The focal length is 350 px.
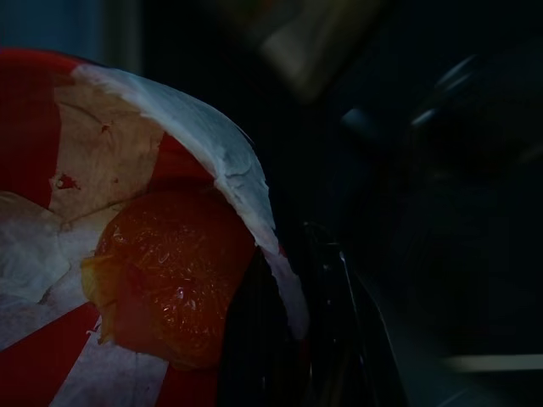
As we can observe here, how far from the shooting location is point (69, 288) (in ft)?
0.412

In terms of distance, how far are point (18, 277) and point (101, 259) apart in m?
0.035

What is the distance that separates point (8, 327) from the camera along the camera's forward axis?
11.7 cm

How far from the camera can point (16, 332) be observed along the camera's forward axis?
117 millimetres

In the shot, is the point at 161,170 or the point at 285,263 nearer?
the point at 285,263

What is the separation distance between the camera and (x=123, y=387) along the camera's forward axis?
115mm

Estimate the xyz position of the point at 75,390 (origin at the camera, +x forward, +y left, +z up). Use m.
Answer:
(0.115, 0.066, -0.063)

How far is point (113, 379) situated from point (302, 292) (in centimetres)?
8.9

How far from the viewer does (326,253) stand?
0.232 feet

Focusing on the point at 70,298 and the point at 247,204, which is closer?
the point at 247,204

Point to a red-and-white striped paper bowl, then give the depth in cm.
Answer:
(93, 161), 11.3 cm

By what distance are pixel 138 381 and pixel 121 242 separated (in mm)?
48

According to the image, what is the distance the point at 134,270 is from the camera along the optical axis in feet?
0.354

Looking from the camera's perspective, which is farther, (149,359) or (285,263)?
(149,359)

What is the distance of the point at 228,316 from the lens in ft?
0.212

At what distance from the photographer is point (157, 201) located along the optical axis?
10.7 centimetres

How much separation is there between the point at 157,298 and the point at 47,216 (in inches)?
2.19

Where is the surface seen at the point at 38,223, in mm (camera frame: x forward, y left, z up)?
(122, 84, -8)
